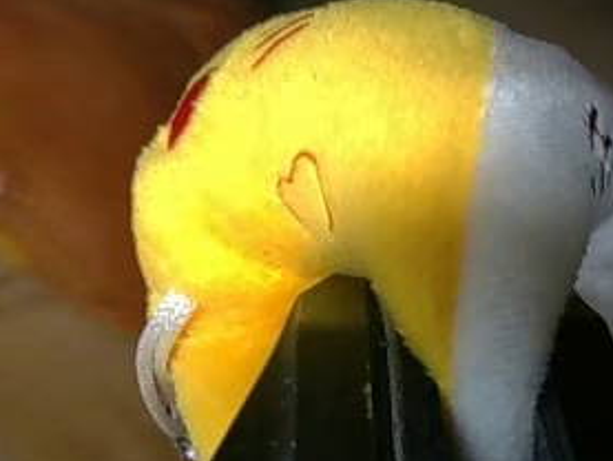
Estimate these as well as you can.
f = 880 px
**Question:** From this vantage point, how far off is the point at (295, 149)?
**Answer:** approximately 83 millimetres

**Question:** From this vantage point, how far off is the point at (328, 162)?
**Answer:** approximately 79 millimetres

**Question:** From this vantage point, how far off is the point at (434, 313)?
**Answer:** approximately 68 millimetres

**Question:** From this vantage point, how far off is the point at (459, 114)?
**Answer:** approximately 70 millimetres

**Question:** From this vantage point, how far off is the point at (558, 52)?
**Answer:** approximately 81 millimetres

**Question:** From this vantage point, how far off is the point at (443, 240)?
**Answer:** approximately 67 millimetres

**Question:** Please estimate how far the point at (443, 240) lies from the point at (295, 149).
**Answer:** approximately 22 millimetres

